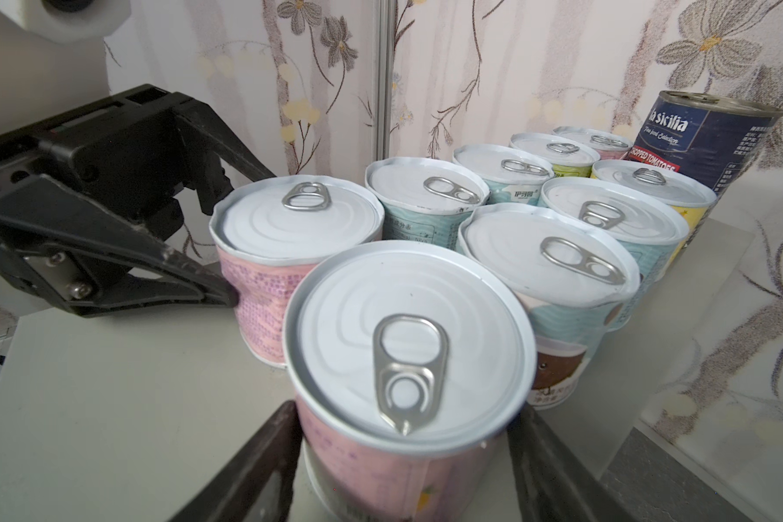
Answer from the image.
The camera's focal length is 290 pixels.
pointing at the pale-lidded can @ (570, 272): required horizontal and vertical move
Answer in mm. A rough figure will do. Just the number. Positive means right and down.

67, -27

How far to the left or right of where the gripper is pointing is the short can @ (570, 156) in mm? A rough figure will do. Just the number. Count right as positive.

143

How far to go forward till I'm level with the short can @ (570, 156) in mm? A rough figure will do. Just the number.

190

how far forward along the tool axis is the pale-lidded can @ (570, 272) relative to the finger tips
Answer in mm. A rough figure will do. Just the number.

38

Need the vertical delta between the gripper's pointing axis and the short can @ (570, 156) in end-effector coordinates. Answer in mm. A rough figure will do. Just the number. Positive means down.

-42

